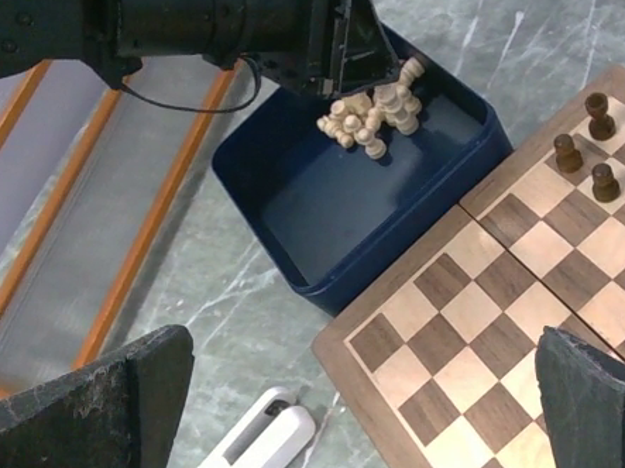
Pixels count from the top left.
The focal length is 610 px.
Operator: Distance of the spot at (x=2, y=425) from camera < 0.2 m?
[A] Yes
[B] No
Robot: [A] Yes
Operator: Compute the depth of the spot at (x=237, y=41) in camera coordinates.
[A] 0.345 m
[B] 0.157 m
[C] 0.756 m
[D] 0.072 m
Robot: [A] 0.345 m
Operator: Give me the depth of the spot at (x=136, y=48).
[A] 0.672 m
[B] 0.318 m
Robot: [B] 0.318 m
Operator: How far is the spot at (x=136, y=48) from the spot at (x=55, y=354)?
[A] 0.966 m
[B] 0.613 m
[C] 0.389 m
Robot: [C] 0.389 m
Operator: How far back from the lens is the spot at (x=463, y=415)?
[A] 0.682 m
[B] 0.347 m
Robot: [B] 0.347 m
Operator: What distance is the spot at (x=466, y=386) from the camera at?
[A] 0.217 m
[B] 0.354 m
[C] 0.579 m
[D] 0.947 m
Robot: [B] 0.354 m
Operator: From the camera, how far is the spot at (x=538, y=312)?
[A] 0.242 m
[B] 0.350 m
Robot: [B] 0.350 m
